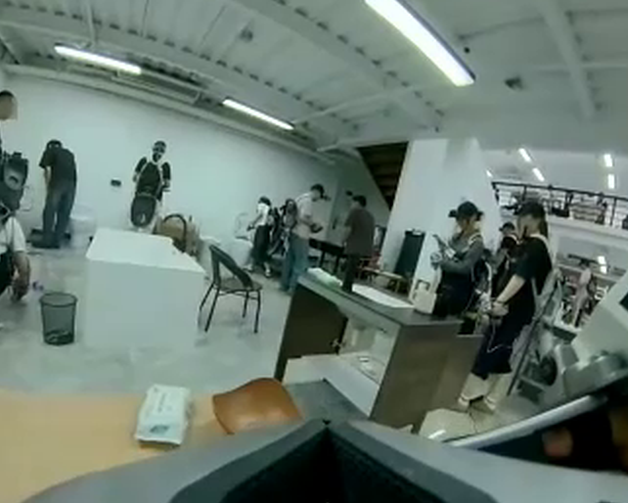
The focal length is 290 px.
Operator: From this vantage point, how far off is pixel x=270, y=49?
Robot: About 3.09 meters.
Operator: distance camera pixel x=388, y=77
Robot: About 3.03 meters.
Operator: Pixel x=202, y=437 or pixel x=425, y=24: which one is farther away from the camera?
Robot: Pixel x=425, y=24.
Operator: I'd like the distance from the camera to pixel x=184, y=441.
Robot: About 0.57 meters.
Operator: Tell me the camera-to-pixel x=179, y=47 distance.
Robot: About 3.23 meters.
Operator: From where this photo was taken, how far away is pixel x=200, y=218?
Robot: About 4.80 meters.
